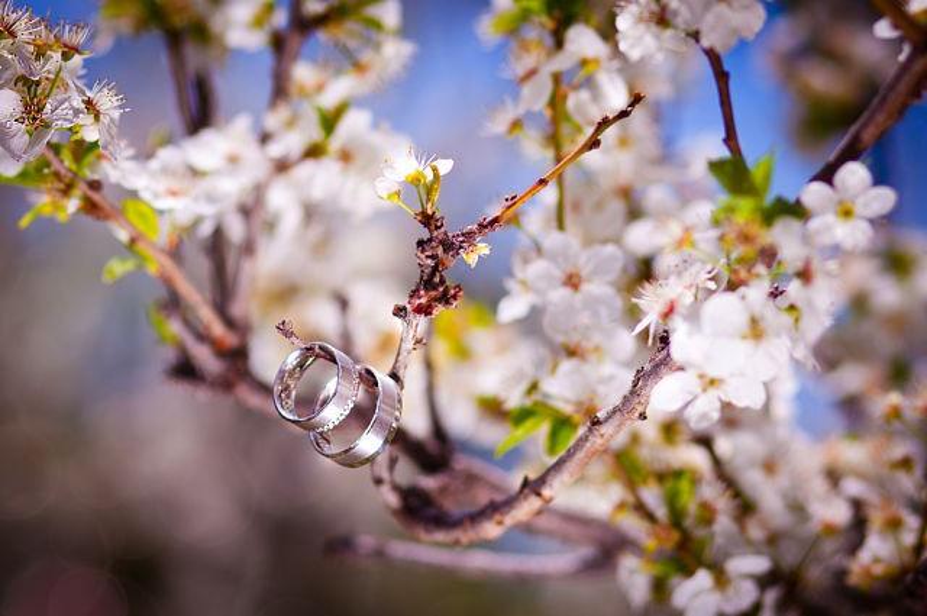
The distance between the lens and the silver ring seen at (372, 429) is 21.6 centimetres.
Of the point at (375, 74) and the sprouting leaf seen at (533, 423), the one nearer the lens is the sprouting leaf seen at (533, 423).
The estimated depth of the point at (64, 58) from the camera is 22.7 centimetres.
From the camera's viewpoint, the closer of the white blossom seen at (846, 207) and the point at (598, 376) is the white blossom seen at (846, 207).
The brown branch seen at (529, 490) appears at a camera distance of 24.5 centimetres.
